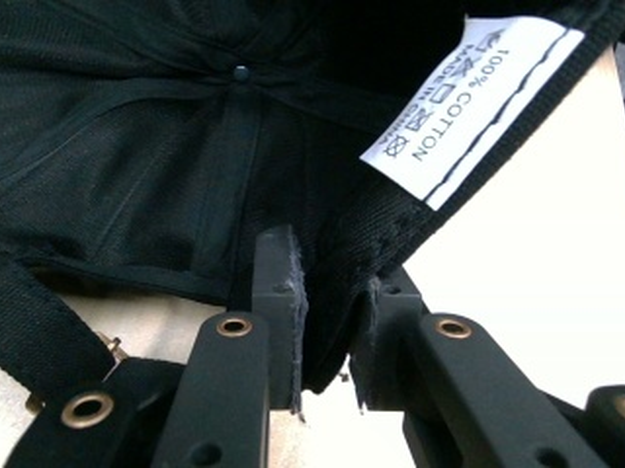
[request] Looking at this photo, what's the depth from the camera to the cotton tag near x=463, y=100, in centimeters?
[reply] Roughly 7.8 cm
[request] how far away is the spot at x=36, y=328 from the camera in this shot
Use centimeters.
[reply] Roughly 7.7 cm
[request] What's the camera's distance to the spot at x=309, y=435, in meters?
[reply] Roughly 0.122 m
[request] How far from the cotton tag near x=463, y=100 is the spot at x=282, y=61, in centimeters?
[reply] Roughly 11.5 cm
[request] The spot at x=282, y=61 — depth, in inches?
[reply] Roughly 6.9 in
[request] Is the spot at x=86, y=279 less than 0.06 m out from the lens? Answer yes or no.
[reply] No
